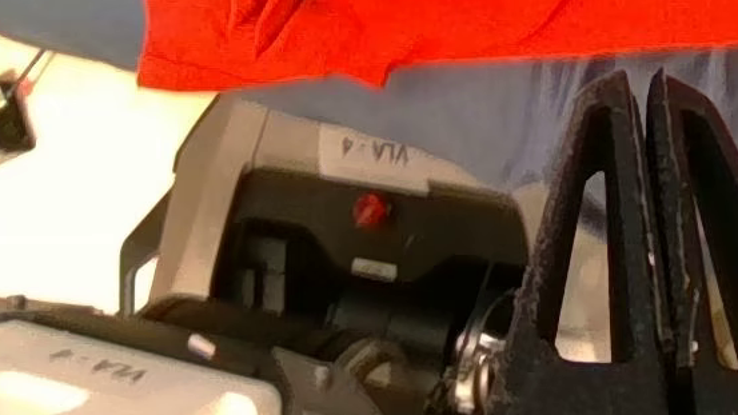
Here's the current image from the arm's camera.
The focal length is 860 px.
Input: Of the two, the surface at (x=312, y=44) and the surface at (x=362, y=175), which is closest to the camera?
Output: The nearer one is the surface at (x=312, y=44).
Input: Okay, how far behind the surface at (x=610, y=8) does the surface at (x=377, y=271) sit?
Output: It's 0.506 m deeper.
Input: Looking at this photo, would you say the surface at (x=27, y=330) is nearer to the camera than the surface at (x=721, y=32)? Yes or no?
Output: No
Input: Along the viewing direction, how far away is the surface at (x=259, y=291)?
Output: The camera is 0.886 m from the surface at (x=259, y=291).
